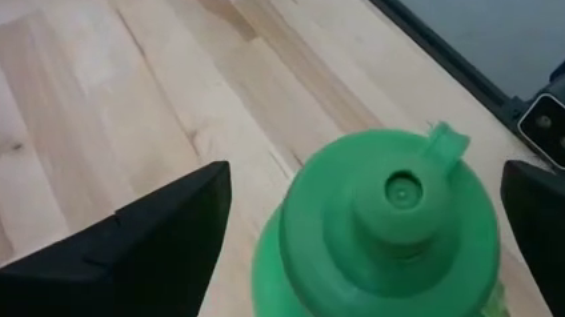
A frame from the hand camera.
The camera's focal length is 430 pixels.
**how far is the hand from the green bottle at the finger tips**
roughly 3.2 cm

